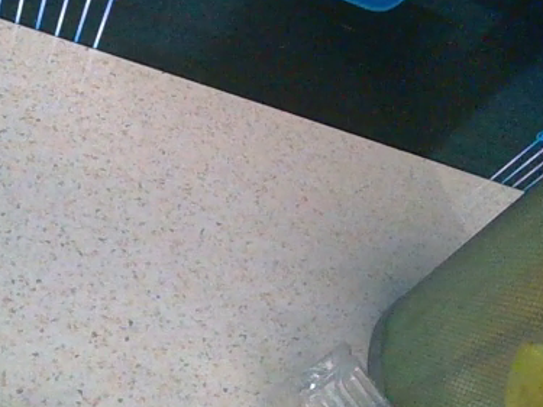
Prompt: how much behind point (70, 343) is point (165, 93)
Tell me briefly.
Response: Something like 17.3 cm.

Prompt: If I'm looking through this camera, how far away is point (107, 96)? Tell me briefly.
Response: About 49.3 cm from the camera.

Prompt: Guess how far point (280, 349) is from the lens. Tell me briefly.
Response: Looks like 43.6 cm.

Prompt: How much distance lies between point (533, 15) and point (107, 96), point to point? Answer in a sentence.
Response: I'd say 40.1 cm.

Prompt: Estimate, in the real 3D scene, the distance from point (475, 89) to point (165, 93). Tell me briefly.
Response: About 32.3 cm, straight-line.

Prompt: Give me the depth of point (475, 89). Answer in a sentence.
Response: I'd estimate 60.3 cm.

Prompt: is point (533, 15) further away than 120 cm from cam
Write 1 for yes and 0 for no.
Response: 0

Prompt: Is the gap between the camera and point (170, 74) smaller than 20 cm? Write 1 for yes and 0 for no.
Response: 0

